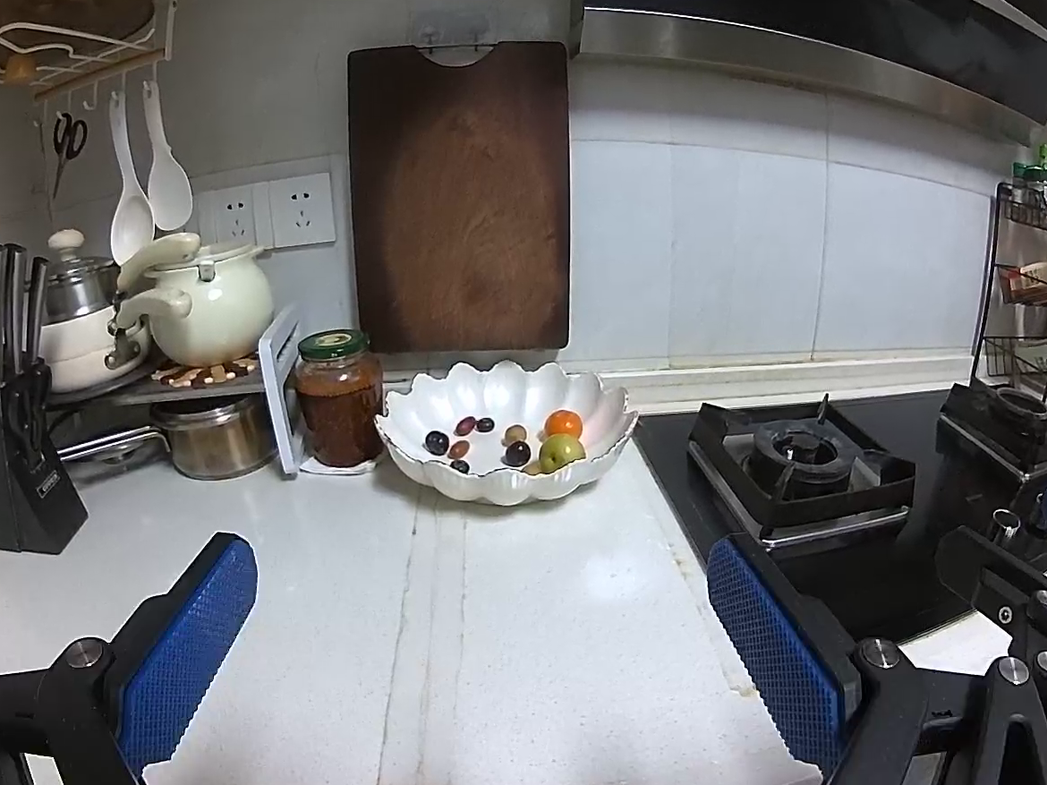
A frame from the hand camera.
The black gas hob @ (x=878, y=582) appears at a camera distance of 0.370 m.
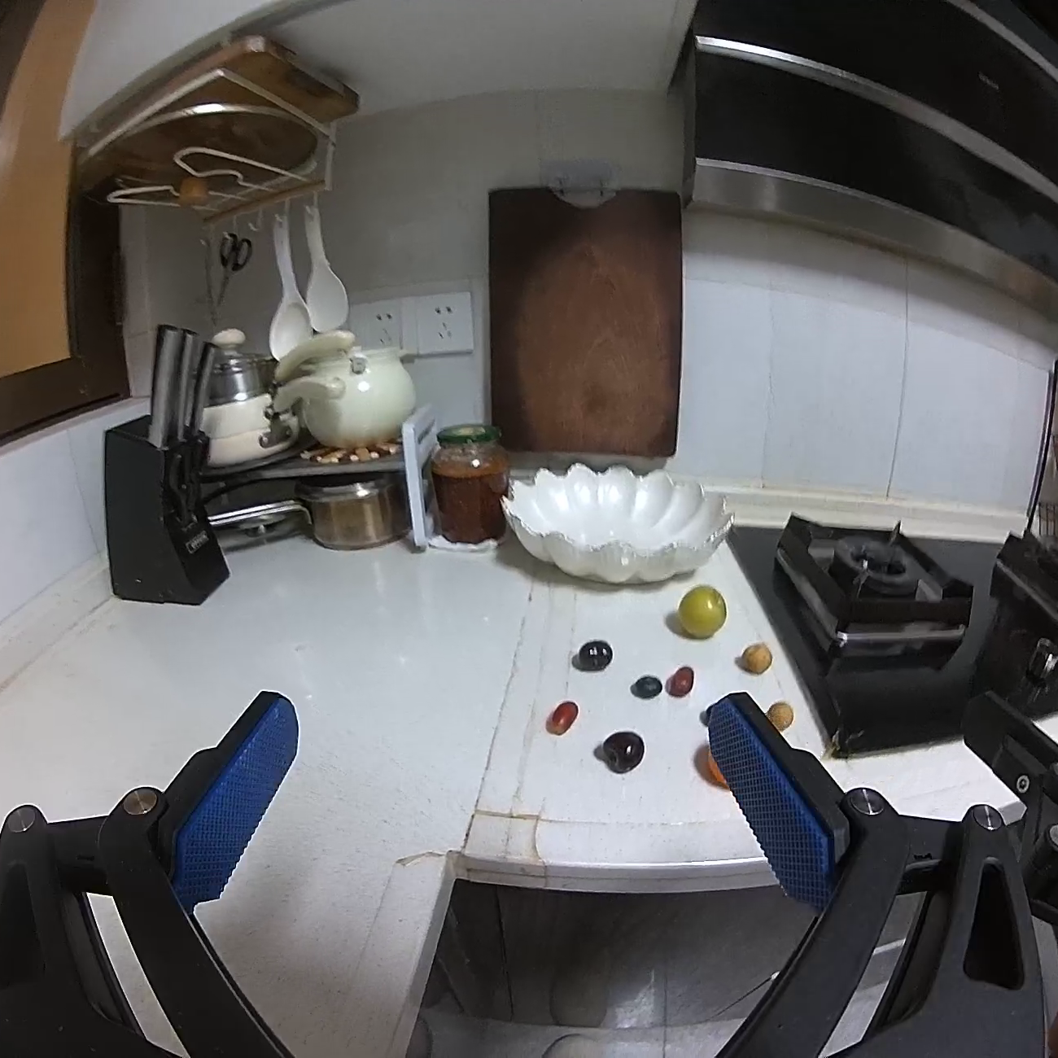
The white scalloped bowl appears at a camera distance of 0.683 m.
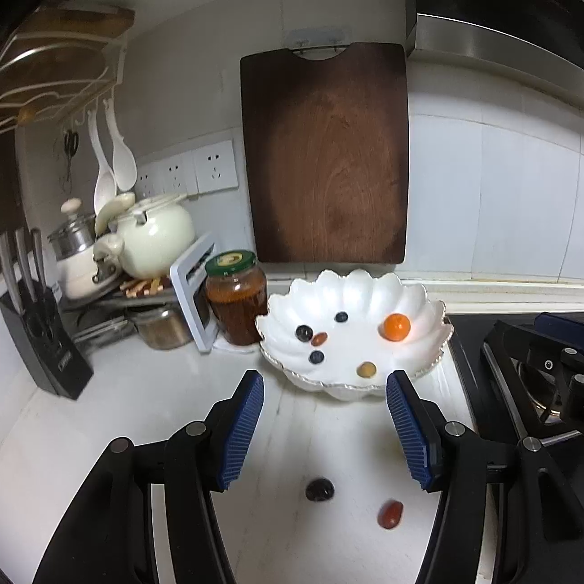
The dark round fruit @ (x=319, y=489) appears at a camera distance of 0.231 m.
